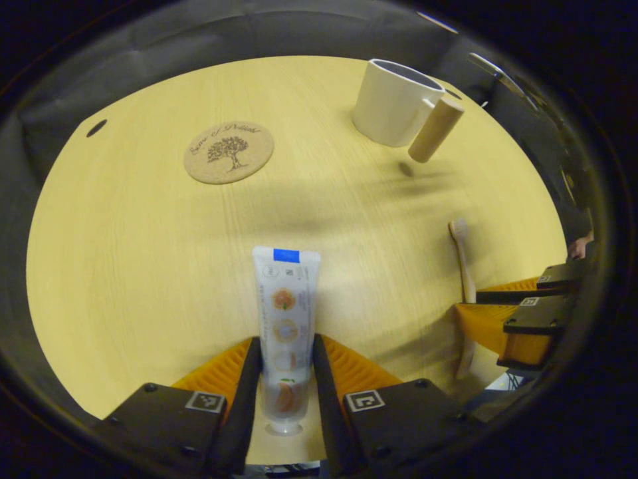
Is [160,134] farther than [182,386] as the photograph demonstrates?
Yes

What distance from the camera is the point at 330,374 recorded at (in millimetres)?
90

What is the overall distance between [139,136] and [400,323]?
14.98 inches

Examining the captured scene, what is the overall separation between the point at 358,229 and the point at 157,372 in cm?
22.1

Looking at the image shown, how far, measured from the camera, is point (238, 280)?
0.14m

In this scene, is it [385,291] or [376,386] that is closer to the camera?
[376,386]

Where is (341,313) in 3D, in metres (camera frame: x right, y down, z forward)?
(0.018, 0.061, 0.146)

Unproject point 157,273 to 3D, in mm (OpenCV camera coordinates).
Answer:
(-128, 31, 132)

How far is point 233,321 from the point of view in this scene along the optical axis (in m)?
0.13

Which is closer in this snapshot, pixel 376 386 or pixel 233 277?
pixel 376 386

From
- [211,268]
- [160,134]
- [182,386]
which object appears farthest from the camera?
[160,134]

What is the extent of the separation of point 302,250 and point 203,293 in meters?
0.08

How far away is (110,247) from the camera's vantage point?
0.13m

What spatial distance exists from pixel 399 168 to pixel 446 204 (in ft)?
0.21

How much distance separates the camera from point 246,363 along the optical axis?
0.315 ft

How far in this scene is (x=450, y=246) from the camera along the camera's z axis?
0.589 feet

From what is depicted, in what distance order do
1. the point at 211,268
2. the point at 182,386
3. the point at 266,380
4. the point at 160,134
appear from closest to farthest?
the point at 182,386 < the point at 266,380 < the point at 211,268 < the point at 160,134

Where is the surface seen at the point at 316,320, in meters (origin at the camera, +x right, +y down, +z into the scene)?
(-0.001, 0.065, 0.142)

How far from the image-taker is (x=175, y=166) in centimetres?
16.5

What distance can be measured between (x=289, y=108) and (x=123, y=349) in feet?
1.12

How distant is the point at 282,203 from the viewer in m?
0.17

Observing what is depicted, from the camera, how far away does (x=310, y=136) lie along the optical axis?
0.645 ft

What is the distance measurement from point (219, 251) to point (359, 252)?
107mm
